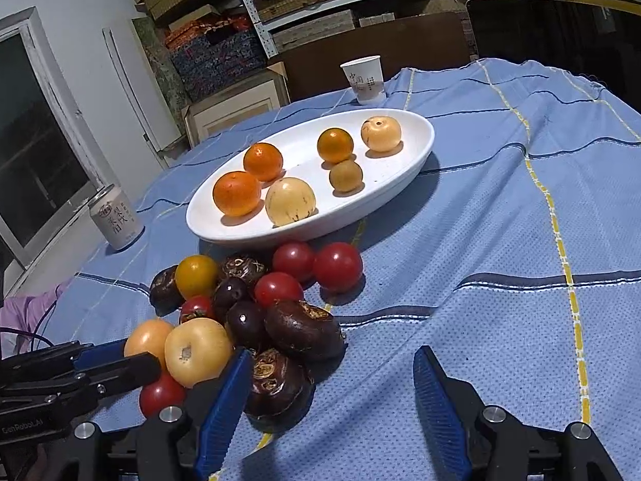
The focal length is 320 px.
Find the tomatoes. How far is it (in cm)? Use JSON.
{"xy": [338, 267], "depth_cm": 18.3}
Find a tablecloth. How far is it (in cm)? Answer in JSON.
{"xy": [512, 241], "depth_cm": 17.2}
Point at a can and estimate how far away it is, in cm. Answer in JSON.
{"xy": [117, 225], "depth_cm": 37.7}
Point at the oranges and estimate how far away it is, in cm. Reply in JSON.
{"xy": [236, 193], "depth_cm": 27.4}
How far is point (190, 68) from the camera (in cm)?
137.4
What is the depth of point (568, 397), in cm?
10.1
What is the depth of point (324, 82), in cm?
124.4
